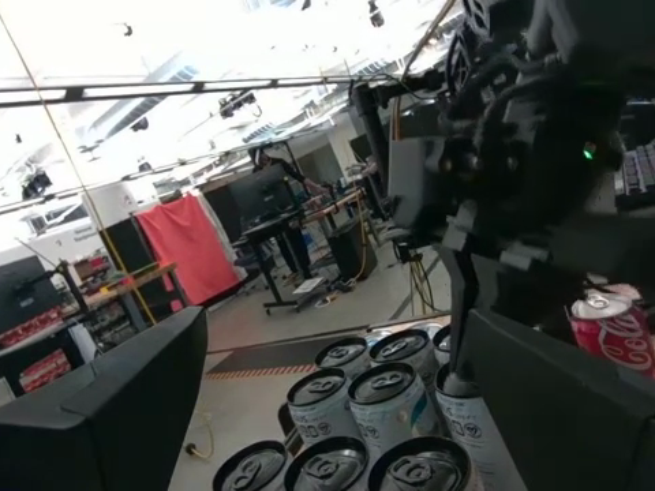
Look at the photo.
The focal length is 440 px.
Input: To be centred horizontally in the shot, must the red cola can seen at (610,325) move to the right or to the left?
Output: Left.
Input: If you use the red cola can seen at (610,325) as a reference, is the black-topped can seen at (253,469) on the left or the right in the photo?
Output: Left.
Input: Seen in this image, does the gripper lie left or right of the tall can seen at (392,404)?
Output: Left.
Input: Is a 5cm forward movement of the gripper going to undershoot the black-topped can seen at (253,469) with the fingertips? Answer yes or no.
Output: Yes.
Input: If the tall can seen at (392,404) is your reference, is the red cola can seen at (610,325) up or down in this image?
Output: Up.
